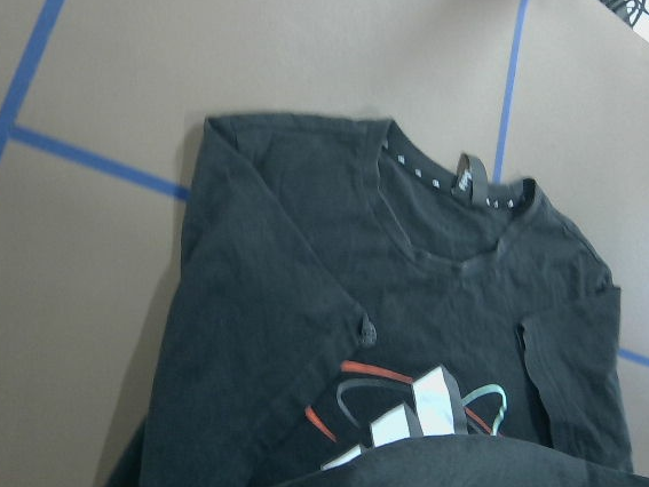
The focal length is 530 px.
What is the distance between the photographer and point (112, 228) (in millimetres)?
342

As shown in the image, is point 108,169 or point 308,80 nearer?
point 108,169

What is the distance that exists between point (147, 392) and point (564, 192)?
461 millimetres

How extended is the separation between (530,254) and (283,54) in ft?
0.997

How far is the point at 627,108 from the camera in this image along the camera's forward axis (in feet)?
2.120

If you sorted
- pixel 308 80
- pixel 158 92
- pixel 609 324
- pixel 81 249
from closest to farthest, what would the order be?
pixel 81 249 < pixel 158 92 < pixel 308 80 < pixel 609 324

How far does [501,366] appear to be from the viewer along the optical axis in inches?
19.12

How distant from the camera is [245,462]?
35.9cm

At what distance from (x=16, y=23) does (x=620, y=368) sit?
2.101 ft

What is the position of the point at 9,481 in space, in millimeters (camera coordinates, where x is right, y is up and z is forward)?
(-179, -136, 300)

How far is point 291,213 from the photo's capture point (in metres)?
0.405

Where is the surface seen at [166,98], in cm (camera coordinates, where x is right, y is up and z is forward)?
(-11.0, 10.1, 36.8)

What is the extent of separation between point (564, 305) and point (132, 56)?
1.505ft

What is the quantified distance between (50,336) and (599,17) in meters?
0.668

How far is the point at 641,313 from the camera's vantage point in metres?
0.617

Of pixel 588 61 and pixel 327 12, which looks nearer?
pixel 327 12

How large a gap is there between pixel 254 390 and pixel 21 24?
280 mm

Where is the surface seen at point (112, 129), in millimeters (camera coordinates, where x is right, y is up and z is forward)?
(-140, 75, 347)

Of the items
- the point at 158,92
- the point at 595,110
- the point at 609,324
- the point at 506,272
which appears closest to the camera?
the point at 158,92

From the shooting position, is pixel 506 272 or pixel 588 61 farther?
pixel 588 61

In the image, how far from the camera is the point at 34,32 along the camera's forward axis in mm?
329

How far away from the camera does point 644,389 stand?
60.6 centimetres

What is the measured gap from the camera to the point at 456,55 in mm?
511
